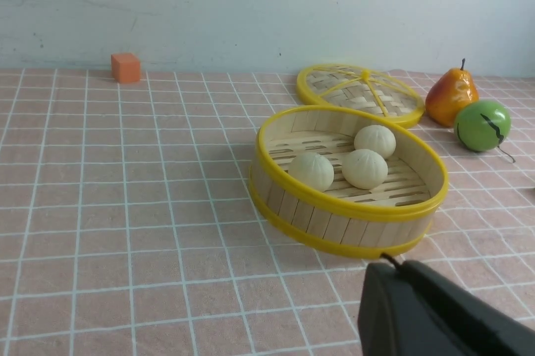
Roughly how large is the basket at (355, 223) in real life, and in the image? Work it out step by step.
Actual size ≈ 20.1 cm
Edge pixels: (252, 162), (441, 202)
Apparent size = √((441 - 252)² + (202 - 162)²) = 193 px
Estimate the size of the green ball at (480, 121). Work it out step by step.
Actual size ≈ 7.1 cm
Edge pixels: (466, 106), (500, 143)
Apparent size = √((500 - 466)² + (143 - 106)²) = 50 px
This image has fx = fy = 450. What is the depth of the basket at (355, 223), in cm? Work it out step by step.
Distance from the camera = focal length × actual size / apparent size = 450 × 20.1 / 193 = 46.9 cm
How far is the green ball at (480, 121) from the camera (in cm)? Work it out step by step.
Distance from the camera = focal length × actual size / apparent size = 450 × 7.1 / 50 = 63.9 cm
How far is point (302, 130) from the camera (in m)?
0.61
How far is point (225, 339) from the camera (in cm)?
37.4
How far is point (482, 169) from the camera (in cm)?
67.4
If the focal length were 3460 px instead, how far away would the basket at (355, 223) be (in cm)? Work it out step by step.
Distance from the camera = focal length × actual size / apparent size = 3460 × 20.1 / 193 = 360.3 cm
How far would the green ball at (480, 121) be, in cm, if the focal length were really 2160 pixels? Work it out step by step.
Distance from the camera = focal length × actual size / apparent size = 2160 × 7.1 / 50 = 306.7 cm
